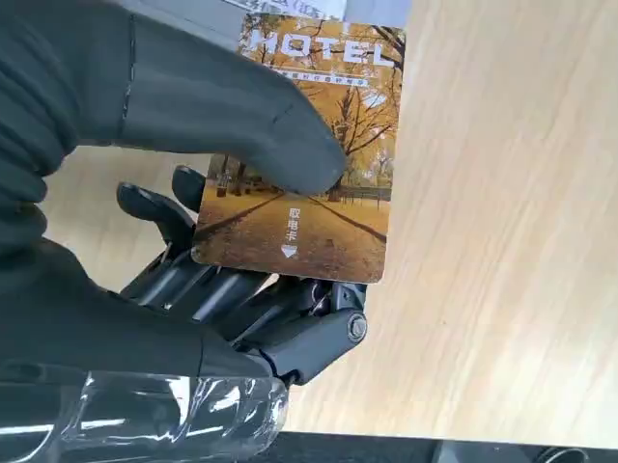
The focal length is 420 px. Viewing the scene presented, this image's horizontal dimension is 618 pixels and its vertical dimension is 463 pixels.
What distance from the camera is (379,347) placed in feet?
0.830

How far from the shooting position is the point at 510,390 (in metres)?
0.305

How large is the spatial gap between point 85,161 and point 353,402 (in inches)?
7.74

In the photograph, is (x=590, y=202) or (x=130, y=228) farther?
(x=590, y=202)

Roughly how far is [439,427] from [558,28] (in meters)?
0.274

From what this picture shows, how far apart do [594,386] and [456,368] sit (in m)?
0.162

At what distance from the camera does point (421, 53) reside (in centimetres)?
22.5

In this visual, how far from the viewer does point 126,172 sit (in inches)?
7.53

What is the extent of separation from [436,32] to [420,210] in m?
0.099

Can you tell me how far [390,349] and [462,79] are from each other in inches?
6.57

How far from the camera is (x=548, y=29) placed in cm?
24.7

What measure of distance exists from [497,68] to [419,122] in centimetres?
6.3

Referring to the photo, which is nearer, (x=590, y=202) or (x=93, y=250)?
(x=93, y=250)

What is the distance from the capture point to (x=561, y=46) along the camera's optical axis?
0.253 m

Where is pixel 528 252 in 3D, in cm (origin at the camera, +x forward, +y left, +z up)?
(28.2, -15.3, -1.5)

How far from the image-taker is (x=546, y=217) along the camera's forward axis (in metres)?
0.282

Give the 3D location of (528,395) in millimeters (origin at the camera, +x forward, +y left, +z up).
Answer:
(313, -171, -128)

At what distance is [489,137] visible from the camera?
0.825 feet

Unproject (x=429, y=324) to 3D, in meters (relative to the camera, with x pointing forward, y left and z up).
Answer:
(0.264, -0.077, -0.060)

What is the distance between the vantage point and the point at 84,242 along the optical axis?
195 mm
